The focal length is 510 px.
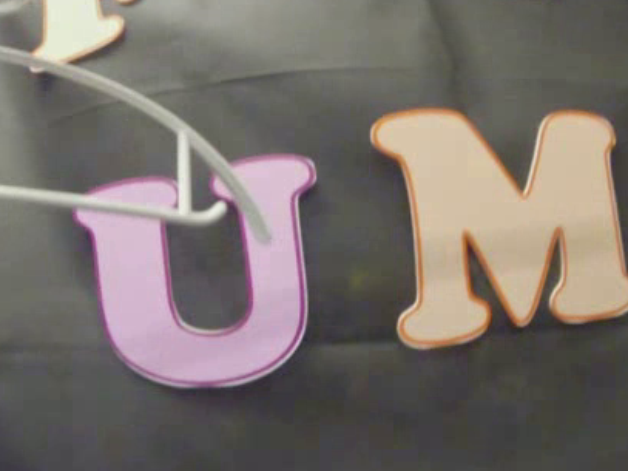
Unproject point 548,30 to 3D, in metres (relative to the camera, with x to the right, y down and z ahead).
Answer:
(0.385, -0.387, 0.661)

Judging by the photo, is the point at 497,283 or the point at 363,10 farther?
the point at 363,10

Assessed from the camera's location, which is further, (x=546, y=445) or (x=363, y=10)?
(x=363, y=10)

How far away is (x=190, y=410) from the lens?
53.2cm

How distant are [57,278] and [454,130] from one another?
1.763 feet

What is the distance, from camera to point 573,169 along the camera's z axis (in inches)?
23.09

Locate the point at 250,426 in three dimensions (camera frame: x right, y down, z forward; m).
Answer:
(-0.069, 0.251, 0.528)

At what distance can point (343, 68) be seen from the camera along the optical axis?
2.047 feet

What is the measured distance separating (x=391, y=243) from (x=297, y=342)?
17.0 centimetres

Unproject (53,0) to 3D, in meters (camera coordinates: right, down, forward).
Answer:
(-0.410, -0.491, 0.678)

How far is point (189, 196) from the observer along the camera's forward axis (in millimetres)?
272

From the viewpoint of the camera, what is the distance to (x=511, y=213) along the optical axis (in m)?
0.571

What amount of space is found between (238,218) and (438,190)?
24.3 centimetres

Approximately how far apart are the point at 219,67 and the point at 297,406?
0.507 metres

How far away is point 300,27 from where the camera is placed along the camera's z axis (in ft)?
2.127

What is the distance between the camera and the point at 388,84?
616mm

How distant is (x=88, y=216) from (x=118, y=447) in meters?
0.338

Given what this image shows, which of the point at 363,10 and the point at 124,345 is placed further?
the point at 363,10

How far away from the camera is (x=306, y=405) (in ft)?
1.756

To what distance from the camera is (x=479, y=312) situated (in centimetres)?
55.5

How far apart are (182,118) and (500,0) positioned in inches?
21.77
